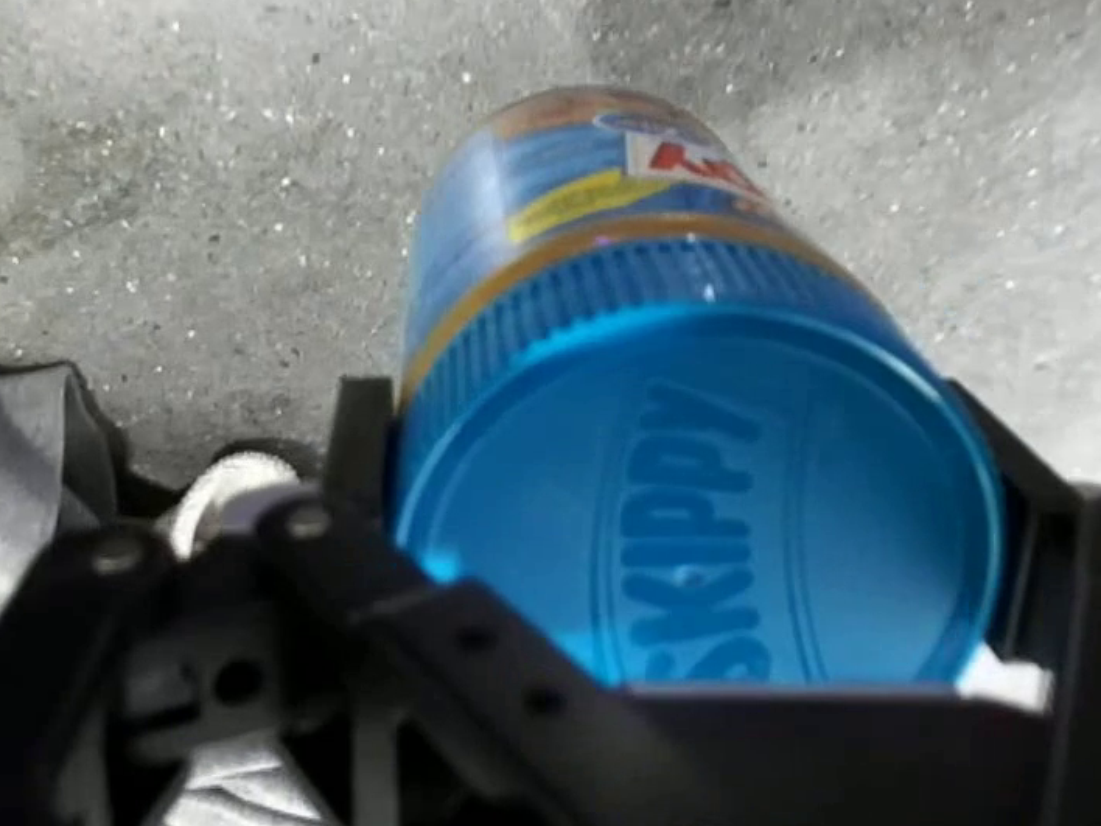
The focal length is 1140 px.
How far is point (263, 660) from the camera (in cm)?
11.6
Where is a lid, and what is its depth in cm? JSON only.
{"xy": [708, 486], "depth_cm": 13.7}
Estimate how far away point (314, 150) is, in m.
0.394
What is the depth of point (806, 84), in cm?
38.0
